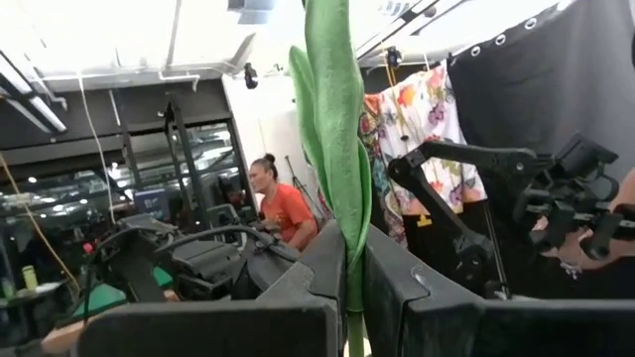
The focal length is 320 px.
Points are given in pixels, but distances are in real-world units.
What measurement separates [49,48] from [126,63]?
74.4 centimetres

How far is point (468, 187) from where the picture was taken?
219.0 cm

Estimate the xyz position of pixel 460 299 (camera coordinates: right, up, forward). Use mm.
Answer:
(24, -21, 56)

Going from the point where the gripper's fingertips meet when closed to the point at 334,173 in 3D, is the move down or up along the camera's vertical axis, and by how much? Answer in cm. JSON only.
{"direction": "up", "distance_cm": 2.1}

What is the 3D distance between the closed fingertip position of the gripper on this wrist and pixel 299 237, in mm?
2129

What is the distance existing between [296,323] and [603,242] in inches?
27.20

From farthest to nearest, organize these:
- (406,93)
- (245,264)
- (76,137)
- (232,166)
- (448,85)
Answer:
1. (232,166)
2. (76,137)
3. (406,93)
4. (448,85)
5. (245,264)

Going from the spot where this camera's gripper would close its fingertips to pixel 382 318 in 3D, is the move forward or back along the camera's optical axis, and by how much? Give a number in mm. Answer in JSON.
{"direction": "back", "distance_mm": 38}

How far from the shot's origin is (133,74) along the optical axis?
395.3 cm

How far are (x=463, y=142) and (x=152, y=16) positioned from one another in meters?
3.116

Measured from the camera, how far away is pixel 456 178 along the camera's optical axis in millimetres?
2212

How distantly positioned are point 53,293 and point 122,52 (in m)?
2.628

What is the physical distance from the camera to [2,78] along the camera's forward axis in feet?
6.895

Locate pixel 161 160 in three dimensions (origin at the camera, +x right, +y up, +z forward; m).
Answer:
(-2.103, 0.283, 4.213)

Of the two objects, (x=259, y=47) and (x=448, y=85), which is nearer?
(x=448, y=85)

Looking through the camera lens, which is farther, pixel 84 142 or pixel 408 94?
pixel 84 142

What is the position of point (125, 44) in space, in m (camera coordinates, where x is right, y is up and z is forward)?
(-2.078, 1.463, 3.381)

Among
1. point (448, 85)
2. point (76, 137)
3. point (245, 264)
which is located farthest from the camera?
point (76, 137)

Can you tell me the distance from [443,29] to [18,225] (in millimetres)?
5197

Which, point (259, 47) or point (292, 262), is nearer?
point (292, 262)

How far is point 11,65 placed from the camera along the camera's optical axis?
2029mm

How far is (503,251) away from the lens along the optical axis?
6.813 ft

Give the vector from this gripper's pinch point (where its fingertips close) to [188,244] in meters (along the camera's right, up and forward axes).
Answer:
(-0.176, -0.059, 0.289)

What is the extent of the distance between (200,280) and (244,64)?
4.689 m

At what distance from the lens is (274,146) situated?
193.24 inches

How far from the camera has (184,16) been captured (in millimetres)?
3268

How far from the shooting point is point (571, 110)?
1.642 m
